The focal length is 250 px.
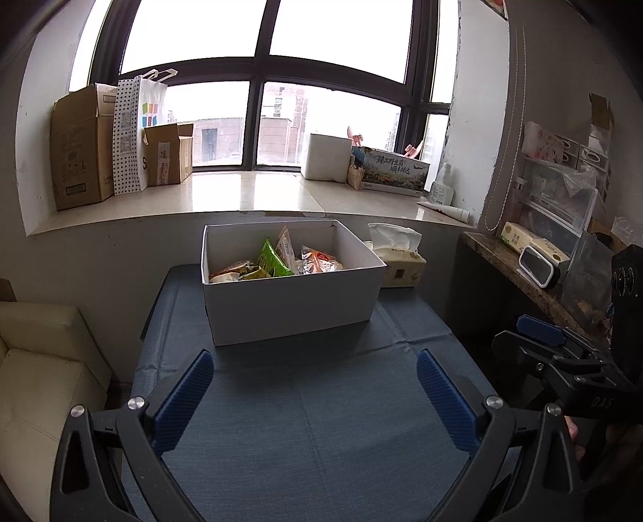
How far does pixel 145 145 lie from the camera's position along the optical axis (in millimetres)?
578

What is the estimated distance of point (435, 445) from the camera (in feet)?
0.822

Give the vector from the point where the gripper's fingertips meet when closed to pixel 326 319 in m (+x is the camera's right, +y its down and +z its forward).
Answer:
(0.016, 0.034, 0.281)

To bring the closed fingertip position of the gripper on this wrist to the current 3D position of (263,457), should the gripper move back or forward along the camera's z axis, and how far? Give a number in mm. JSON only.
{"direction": "forward", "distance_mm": 98}

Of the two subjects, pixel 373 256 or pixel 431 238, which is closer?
pixel 373 256

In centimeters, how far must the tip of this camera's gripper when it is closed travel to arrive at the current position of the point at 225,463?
22.3

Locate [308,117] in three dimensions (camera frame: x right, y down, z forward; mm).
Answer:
(-40, -698, 910)

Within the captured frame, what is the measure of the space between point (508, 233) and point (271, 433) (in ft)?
2.875

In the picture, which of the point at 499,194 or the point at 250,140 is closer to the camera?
the point at 499,194

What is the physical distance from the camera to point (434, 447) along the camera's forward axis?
24.8 centimetres

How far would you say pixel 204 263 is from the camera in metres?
0.369

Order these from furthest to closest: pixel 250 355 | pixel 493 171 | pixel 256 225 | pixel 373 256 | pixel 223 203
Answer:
1. pixel 493 171
2. pixel 223 203
3. pixel 256 225
4. pixel 373 256
5. pixel 250 355

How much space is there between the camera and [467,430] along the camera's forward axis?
2.44 inches

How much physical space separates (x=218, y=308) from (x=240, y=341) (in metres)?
0.078

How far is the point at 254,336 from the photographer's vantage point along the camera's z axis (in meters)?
0.373

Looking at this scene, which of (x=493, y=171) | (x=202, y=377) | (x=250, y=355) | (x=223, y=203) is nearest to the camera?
(x=202, y=377)

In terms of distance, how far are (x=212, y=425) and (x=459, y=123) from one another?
1.124m

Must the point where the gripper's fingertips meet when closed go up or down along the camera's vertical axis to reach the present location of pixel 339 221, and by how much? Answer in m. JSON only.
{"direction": "up", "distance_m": 0.161}

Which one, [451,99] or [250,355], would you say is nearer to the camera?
[250,355]

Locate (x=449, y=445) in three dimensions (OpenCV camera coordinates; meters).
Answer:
(0.183, 0.232, 0.249)

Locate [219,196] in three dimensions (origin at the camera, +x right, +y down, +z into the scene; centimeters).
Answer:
(-25.6, -21.3, 58.7)

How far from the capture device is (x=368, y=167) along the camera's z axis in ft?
2.687

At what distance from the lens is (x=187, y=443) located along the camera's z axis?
0.718ft

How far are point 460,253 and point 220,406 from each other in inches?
32.29

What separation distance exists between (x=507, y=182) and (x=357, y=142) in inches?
24.33

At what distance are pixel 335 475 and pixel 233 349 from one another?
0.778ft

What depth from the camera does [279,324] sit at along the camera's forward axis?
377 millimetres
